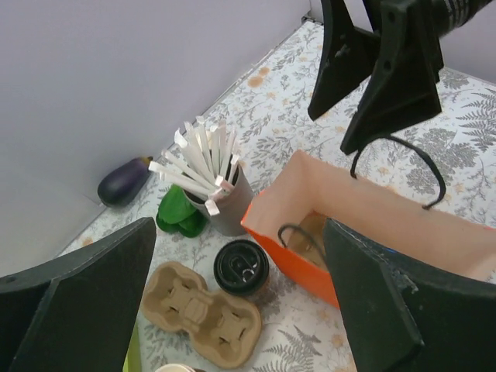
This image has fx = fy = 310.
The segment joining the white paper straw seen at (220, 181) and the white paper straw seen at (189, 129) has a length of 4.8 inches.
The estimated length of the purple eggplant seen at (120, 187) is 6.0 inches.
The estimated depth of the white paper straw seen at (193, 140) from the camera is 19.8 inches.
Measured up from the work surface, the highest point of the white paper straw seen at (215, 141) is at 8.5 inches.
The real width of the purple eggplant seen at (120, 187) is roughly 2.8 inches.
